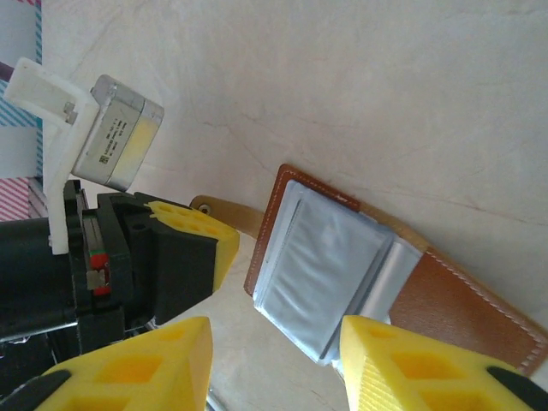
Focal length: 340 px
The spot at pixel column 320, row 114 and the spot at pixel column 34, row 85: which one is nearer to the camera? the spot at pixel column 34, row 85
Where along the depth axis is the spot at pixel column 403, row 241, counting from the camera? 171 mm
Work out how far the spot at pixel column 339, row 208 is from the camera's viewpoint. 181 mm
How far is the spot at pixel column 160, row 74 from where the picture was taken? 286 mm
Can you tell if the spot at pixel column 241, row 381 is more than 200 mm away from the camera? yes
